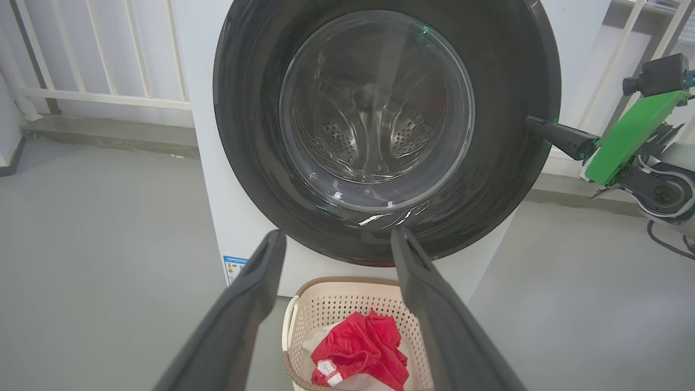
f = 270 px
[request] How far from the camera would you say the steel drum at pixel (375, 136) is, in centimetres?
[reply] 47.5 cm
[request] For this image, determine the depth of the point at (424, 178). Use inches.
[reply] 18.6 in
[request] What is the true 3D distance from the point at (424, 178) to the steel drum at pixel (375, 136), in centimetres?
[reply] 11.6 cm
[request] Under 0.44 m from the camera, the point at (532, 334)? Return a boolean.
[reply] false
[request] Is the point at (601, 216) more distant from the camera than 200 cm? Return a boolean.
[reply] false
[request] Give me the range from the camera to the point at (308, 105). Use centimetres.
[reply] 44.7 cm
